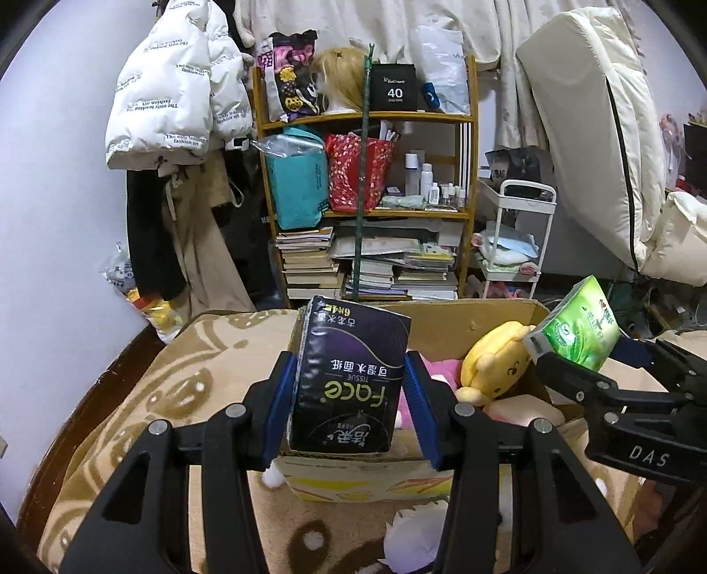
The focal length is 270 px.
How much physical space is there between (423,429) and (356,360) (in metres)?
0.038

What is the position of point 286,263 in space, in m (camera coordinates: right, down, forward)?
(-0.229, -0.087, 0.963)

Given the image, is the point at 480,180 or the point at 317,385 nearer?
the point at 317,385

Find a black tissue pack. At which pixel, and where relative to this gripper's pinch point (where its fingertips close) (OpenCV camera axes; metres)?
[349, 375], offset (0.000, 0.000, -0.028)

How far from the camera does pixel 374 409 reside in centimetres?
10.4

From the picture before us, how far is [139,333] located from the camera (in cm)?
90.3

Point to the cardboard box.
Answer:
(464, 318)

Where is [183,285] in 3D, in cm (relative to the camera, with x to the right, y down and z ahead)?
(-59.4, -1.0, 84.4)

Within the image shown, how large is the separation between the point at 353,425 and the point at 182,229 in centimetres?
91.3

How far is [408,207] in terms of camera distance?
859mm

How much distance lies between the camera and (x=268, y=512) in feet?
0.546

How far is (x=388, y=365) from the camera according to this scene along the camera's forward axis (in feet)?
0.356

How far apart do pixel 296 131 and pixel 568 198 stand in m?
0.942

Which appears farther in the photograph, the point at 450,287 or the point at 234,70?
the point at 450,287

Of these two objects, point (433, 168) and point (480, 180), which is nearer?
point (480, 180)

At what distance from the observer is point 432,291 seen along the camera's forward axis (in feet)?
3.240

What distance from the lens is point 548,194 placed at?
59.4 centimetres

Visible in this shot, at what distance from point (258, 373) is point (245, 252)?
2.637 feet

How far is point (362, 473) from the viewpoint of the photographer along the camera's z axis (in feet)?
0.434

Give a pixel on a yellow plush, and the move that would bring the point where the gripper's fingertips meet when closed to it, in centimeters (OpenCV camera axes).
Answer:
(495, 362), offset (12.7, 3.1, 7.7)
